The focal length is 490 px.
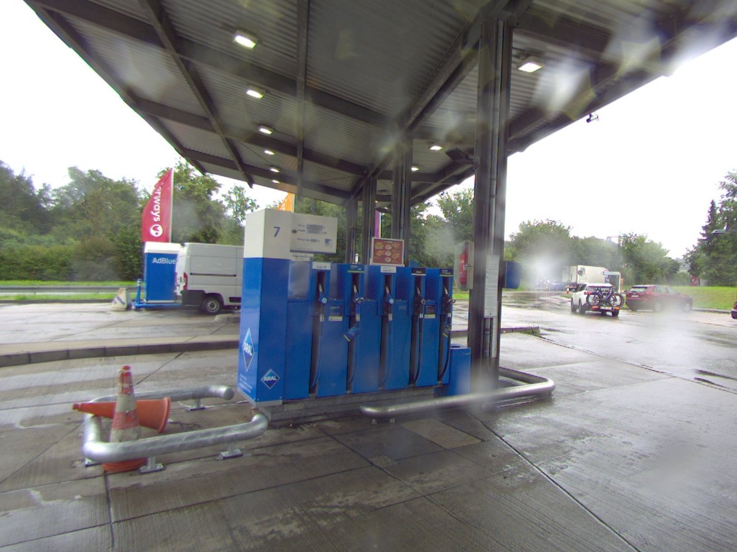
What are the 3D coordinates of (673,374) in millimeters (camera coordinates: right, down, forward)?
(4660, 1459, 7126)

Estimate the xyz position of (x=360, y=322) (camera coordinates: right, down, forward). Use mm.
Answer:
(-79, 470, 5160)

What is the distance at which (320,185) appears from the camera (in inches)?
906

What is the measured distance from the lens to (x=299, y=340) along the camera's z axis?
16.0 feet

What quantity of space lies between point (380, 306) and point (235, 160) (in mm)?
15869

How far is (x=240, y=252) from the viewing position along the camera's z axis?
505 cm

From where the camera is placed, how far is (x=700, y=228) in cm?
4491

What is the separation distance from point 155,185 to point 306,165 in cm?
1154

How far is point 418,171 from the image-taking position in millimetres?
19062

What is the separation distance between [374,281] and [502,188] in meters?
2.44

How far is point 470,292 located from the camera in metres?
6.34

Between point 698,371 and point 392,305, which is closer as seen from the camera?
point 392,305

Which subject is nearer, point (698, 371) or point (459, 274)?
point (459, 274)

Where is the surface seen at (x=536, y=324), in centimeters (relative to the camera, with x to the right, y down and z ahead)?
(493, 136, 1397)

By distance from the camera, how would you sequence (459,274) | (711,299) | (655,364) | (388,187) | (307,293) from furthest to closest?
1. (711,299)
2. (388,187)
3. (655,364)
4. (459,274)
5. (307,293)

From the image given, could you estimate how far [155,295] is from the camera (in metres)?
19.4

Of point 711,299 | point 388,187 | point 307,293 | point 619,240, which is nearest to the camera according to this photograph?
point 307,293

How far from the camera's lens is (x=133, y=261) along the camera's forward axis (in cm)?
4058

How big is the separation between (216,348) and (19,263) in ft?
122

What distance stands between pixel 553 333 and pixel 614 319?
1180 cm

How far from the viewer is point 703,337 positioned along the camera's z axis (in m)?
11.9

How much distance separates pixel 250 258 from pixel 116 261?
133ft

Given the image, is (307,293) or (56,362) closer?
(307,293)
